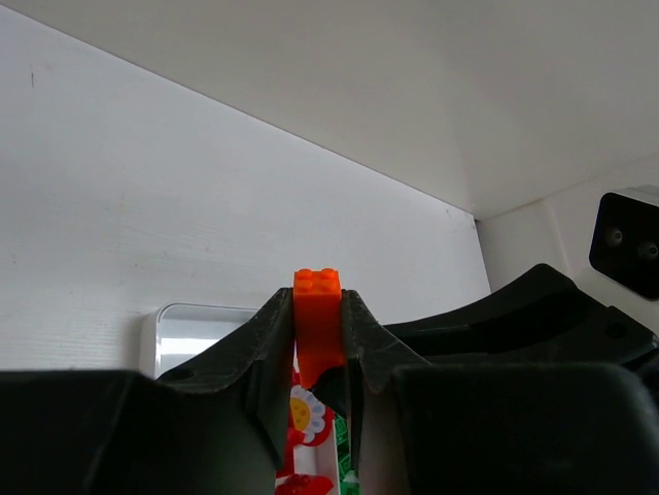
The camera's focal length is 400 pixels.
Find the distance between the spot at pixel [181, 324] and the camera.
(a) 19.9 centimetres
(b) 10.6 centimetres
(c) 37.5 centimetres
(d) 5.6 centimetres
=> c
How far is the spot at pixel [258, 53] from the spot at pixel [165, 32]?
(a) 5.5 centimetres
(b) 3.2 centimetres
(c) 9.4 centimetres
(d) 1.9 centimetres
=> c
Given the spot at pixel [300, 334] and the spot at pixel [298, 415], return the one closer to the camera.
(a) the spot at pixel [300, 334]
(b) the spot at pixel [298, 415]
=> a
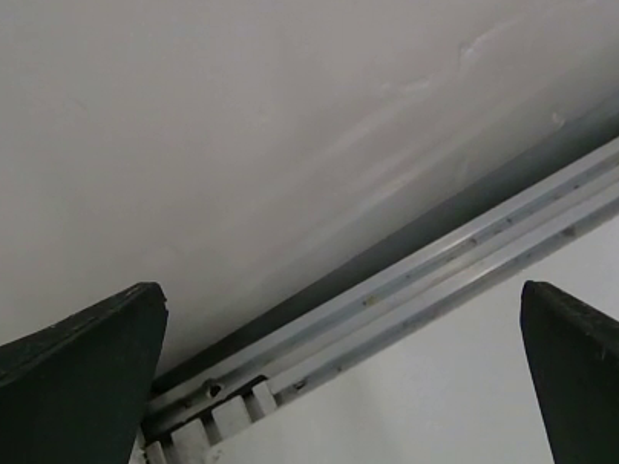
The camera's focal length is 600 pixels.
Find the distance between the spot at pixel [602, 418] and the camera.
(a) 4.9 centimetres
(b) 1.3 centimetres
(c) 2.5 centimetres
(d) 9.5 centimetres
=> d
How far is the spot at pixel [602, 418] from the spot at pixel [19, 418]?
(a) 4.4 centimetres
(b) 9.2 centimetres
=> b
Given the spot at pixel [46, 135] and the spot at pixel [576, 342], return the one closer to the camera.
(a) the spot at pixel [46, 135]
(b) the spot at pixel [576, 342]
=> b
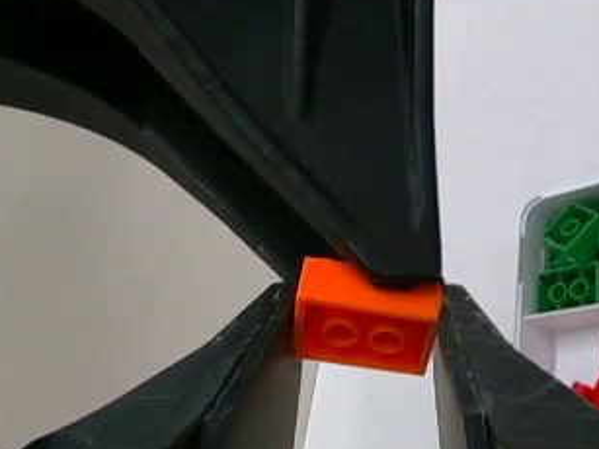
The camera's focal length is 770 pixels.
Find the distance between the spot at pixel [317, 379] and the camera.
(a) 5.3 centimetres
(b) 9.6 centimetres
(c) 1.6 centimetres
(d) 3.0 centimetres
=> b
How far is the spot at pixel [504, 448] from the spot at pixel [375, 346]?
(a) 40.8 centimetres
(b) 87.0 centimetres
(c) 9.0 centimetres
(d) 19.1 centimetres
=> c
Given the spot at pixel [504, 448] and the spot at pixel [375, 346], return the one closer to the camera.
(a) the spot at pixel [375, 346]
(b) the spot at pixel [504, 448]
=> b
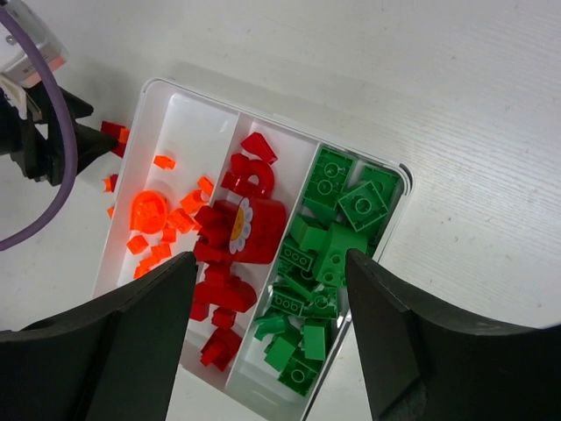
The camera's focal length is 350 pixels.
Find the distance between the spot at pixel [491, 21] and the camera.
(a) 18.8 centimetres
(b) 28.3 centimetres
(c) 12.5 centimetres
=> b
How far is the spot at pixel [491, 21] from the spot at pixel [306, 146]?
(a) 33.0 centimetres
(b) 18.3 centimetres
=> b
